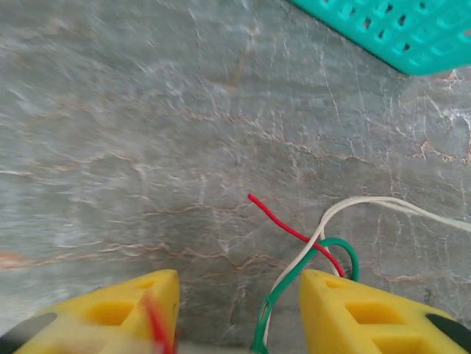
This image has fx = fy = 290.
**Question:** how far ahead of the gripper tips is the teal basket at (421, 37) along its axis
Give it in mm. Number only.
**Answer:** 68

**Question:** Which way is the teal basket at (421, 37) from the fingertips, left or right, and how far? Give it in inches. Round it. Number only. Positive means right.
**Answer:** 3

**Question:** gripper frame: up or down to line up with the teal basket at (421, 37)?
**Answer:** up

